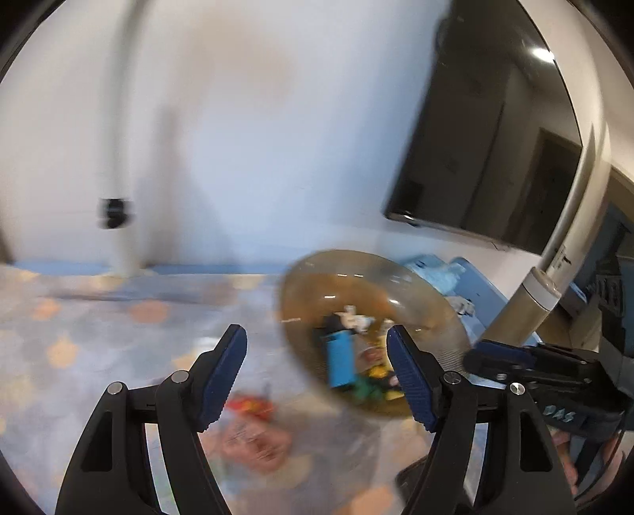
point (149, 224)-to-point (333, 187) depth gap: 0.072 meters
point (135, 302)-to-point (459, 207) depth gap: 0.092 meters
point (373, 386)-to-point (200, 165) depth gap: 0.050 meters
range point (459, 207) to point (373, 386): 0.299 meters
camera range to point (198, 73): 0.204 meters
